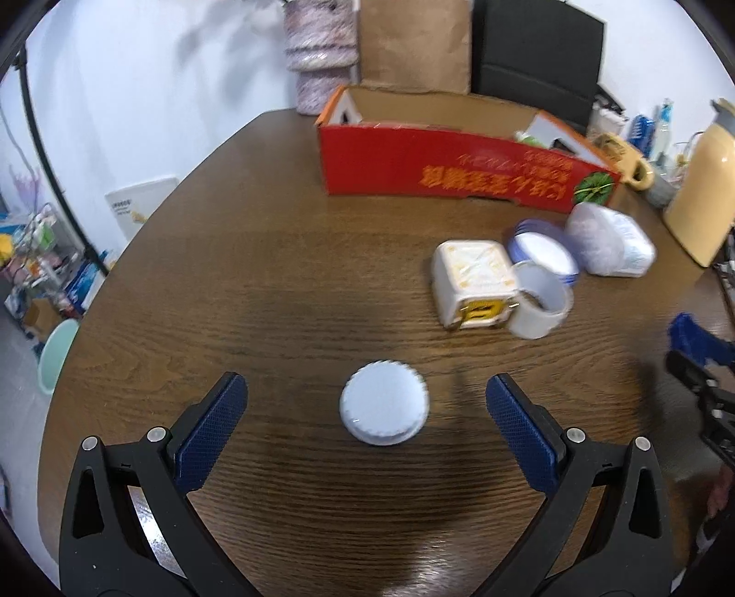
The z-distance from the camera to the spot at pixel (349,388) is 0.122 meters.
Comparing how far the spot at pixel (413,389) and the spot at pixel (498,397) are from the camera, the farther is the spot at pixel (413,389).
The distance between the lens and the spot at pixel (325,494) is 0.103 meters.
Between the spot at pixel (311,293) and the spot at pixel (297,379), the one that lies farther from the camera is the spot at pixel (311,293).
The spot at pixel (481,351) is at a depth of 0.150 meters.
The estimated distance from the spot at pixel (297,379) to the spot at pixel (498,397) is 0.098 meters.
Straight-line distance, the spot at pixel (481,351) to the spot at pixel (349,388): 0.080 meters.
